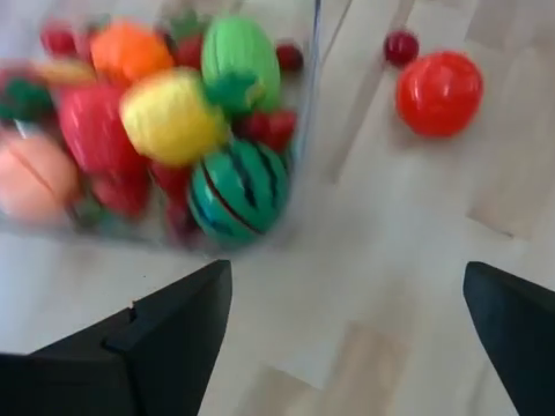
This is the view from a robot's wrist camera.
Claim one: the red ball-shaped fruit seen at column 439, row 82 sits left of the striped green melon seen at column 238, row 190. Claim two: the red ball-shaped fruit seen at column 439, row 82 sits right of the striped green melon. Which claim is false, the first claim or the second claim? the first claim
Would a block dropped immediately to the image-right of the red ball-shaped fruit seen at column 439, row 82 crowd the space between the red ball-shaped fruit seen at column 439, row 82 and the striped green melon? no
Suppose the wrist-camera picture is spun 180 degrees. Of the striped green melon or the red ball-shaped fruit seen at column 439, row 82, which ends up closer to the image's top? the striped green melon
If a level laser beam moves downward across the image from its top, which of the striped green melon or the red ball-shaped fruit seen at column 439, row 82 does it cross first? the red ball-shaped fruit
